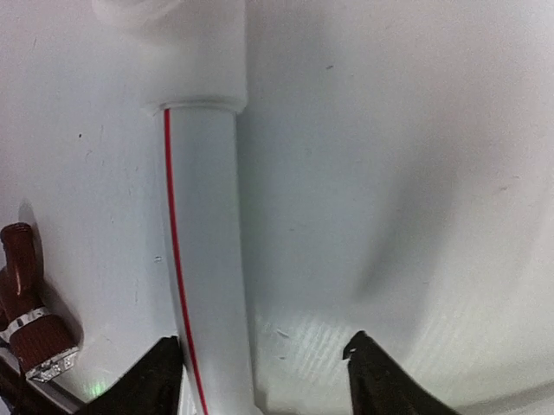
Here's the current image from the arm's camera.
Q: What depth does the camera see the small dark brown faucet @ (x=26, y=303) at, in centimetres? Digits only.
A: 12.1
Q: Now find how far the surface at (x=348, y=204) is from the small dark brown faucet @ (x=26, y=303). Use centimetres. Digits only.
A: 17.8
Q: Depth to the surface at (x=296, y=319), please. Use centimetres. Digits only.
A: 11.8
